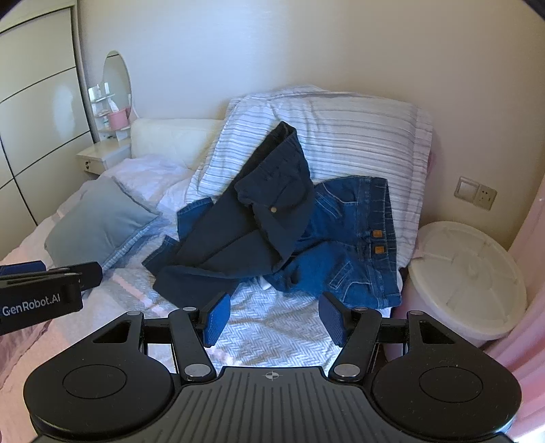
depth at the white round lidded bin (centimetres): 59.2
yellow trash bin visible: false
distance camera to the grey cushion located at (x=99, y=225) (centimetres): 66.0
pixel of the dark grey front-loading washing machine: dark grey front-loading washing machine not visible
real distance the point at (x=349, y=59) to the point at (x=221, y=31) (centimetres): 52.8
